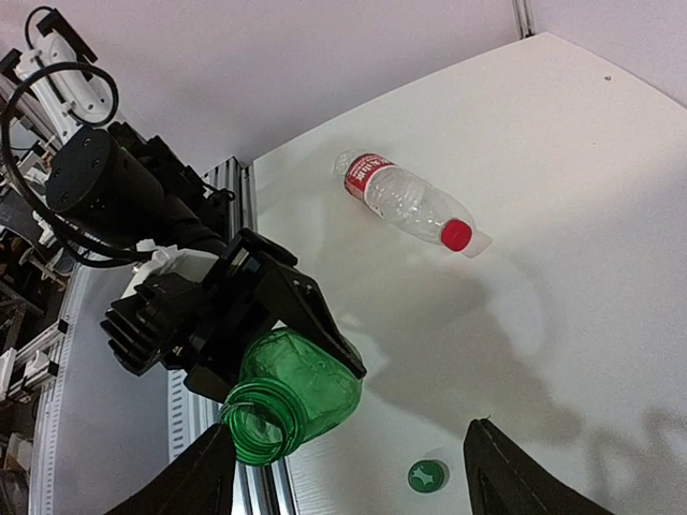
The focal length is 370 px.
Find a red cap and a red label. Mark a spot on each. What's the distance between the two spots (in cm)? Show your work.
Red cap: at (456, 233), depth ≈ 36.0 cm
Red label: at (361, 171), depth ≈ 45.1 cm
Gap across the image ≈ 12.5 cm
Depth gap = 45.1 - 36.0 = 9.1 cm
Straight-line distance = √(gap across the image² + depth gap²) = √(12.5² + 9.1²) = 15.5 cm
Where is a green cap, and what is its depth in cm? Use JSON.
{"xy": [427, 476], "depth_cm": 26.0}
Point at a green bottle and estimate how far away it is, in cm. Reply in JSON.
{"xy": [265, 415], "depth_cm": 11.4}
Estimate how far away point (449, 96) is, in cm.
58.1
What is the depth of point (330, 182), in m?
0.56
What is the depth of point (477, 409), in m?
0.29
